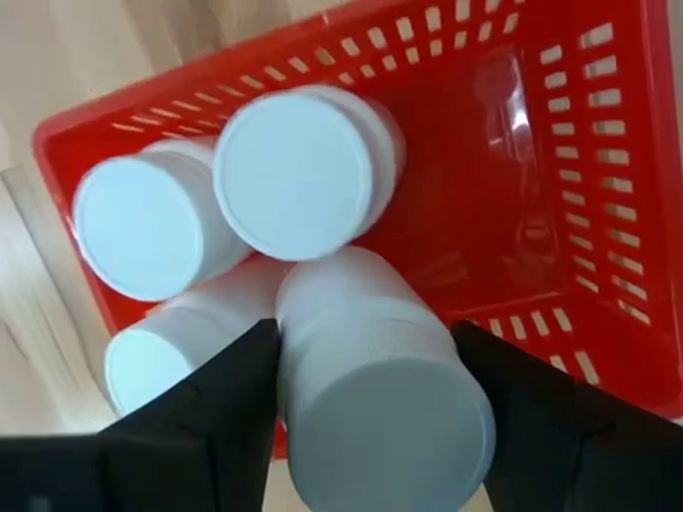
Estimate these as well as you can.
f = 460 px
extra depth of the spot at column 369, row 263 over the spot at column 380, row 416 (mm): 44
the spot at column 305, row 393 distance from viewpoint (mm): 75
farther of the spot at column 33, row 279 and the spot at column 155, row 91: spot at column 33, row 279
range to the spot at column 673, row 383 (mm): 113
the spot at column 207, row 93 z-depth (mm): 117
